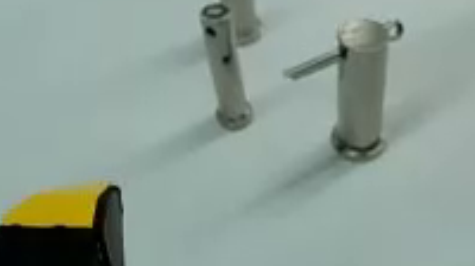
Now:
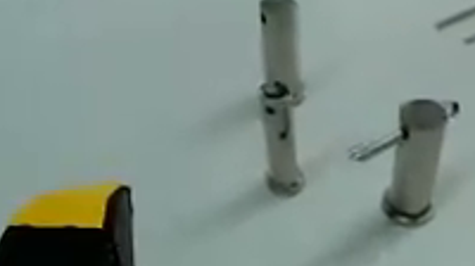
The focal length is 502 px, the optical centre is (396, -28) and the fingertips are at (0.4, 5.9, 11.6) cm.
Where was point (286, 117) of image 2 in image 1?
[228, 40]
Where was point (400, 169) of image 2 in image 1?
[344, 98]
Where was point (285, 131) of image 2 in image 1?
[228, 55]
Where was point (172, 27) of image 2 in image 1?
out of view
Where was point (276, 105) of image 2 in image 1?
[217, 26]
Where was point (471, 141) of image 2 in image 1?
[427, 76]
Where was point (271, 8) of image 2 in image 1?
out of view
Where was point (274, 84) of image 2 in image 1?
[217, 6]
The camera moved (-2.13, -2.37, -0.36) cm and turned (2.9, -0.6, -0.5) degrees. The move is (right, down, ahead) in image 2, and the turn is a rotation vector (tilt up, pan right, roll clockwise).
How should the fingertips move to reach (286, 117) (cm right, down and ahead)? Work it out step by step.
Same point in image 1: (228, 40)
Lens distortion: small
Without the rotation = (228, 40) rotated by (-2.9, 0.6, 0.5) degrees = (232, 64)
Disparity in x = 232 − 286 = -54 px
Pixels from centre = 232 − 396 = -164 px
Depth = (focal length × move right − pixels from centre × move ahead) ÷ disparity = (502 × (-2.13) − (-164) × (-0.36)) ÷ (-54) = (-1069.26 − 59.04) ÷ (-54) = -1128.3 ÷ (-54) = 20.9 cm
Right of the camera ≈ -4.8 cm
Down from the camera ≈ 6.3 cm
Offset = (right, down, depth) − fingertips = (-4.8, 6.3, 20.9) − (0.4, 5.9, 11.6) = (-5.2, 0.4, 9.3) cm
Would closing now pinch that exact spot? no
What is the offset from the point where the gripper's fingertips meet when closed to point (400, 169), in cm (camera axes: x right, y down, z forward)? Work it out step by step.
Same point in image 1: (344, 98)
Lens distortion: large, but it mostly cancels out here
Without the rotation = (344, 98) rotated by (-2.9, 0.6, 0.5) degrees = (347, 125)
Disparity in x = 347 − 400 = -53 px
Pixels from centre = 347 − 396 = -49 px
Depth = (focal length × move right − pixels from centre × move ahead) ÷ disparity = (502 × (-2.13) − (-49) × (-0.36)) ÷ (-53) = (-1069.26 − 17.64) ÷ (-53) = -1086.9 ÷ (-53) = 20.5 cm
Right of the camera ≈ 0.2 cm
Down from the camera ≈ 8.6 cm
Offset = (right, down, depth) − fingertips = (0.2, 8.6, 20.5) − (0.4, 5.9, 11.6) = (-0.2, 2.7, 8.9) cm
Would closing now pinch that exact spot? no
